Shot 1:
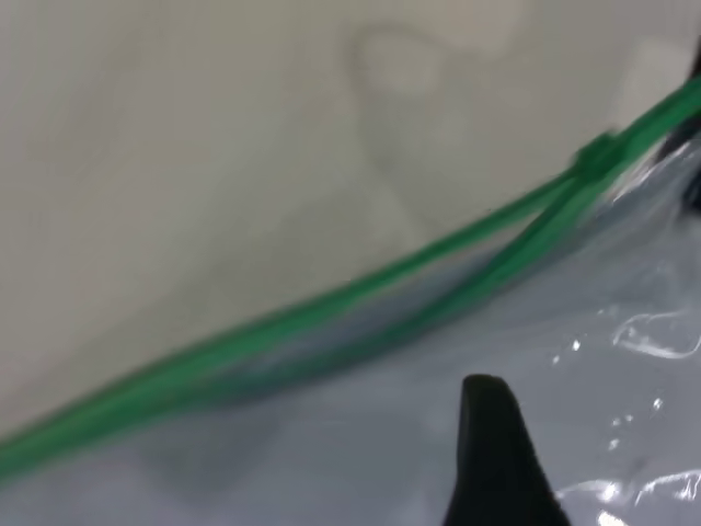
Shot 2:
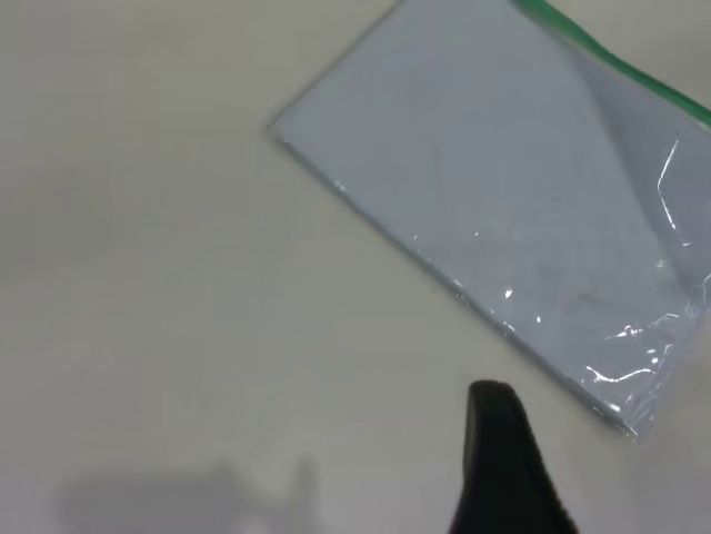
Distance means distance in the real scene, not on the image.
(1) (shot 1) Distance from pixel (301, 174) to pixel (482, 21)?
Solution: 13 centimetres.
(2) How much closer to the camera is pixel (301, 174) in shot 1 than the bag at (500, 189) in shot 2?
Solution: 17 centimetres.
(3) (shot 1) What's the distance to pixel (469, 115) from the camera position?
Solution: 33 centimetres.
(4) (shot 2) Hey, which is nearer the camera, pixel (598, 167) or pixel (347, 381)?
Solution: Pixel (347, 381).
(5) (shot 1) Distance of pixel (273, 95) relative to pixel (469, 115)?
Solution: 10 centimetres.
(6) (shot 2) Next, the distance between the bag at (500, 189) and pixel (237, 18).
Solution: 22 centimetres.
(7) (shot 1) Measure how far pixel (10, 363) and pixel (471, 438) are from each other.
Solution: 22 centimetres.
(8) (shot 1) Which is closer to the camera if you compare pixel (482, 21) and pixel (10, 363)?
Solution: Pixel (10, 363).
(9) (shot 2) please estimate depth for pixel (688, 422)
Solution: 45 centimetres.
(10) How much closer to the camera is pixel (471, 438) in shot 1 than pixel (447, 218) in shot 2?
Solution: 36 centimetres.
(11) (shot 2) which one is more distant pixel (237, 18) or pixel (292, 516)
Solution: Pixel (237, 18).
